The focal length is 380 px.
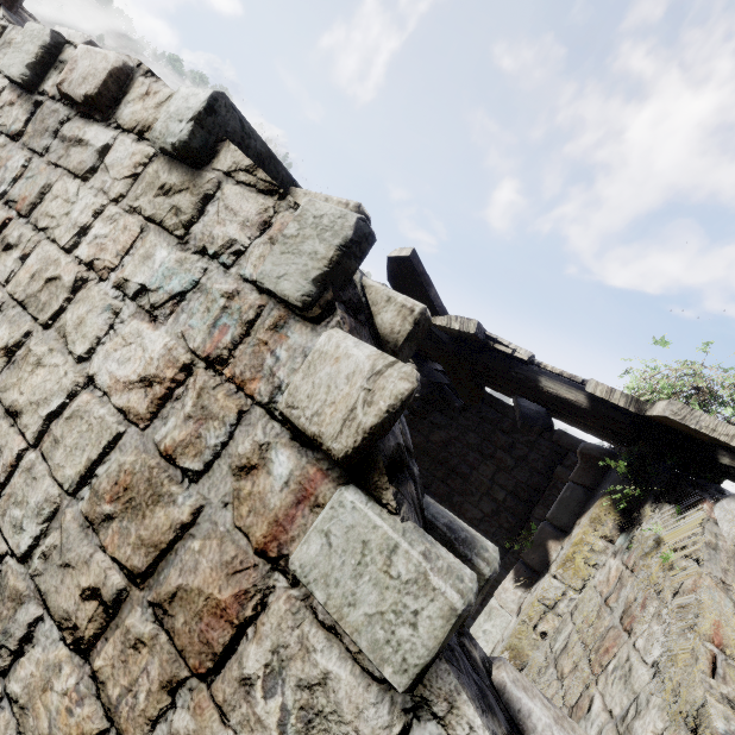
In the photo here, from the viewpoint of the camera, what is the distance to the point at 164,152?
2140 millimetres

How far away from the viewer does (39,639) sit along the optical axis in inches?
66.6

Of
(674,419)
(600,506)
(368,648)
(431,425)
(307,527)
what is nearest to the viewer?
(368,648)

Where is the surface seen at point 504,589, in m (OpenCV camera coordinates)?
(1.95, 3.14, 5.39)

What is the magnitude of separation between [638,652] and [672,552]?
87 centimetres

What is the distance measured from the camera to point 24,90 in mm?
2870

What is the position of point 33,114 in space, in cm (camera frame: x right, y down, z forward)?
(-240, -182, 276)

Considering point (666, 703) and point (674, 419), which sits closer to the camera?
point (666, 703)

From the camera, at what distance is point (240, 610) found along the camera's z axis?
1.37m

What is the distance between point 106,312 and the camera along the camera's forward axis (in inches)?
79.5

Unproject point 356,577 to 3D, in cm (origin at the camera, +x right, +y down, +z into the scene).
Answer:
(-4, 67, 123)

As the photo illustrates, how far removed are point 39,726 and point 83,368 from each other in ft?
5.00

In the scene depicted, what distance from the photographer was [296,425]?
1429 millimetres

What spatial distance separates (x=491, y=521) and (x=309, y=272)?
9.90 metres

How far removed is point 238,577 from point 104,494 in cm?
78

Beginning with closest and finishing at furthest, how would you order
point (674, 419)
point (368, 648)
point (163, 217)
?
point (368, 648), point (163, 217), point (674, 419)

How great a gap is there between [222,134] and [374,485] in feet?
6.56

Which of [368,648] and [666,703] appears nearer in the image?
[368,648]

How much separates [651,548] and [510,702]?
10.2 ft

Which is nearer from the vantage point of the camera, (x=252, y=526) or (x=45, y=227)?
(x=252, y=526)

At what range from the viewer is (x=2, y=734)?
1665 mm

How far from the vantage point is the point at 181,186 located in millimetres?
2077

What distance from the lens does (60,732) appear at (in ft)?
5.10
